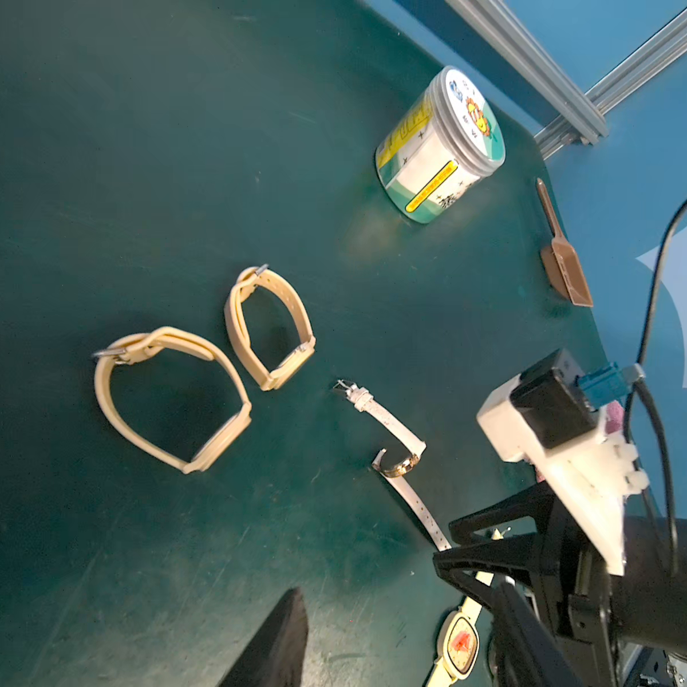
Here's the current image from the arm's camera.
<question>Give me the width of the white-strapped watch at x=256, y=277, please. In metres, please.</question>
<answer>0.05 metres</answer>
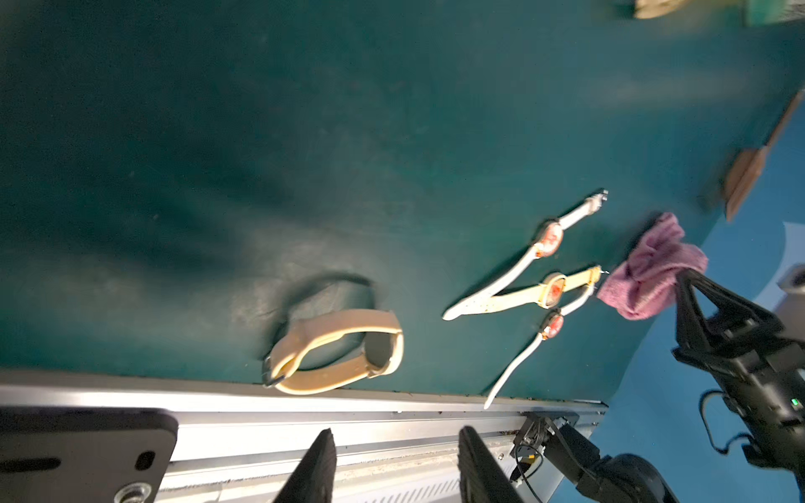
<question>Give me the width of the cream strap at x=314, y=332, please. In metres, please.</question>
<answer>0.07 metres</answer>
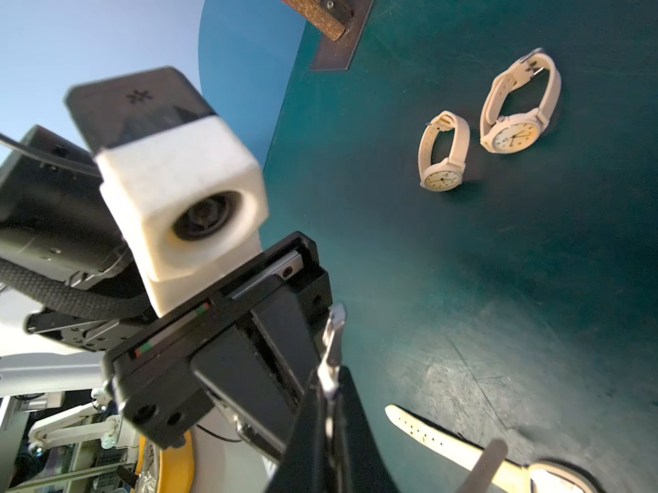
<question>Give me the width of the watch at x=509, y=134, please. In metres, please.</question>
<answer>0.05 metres</answer>
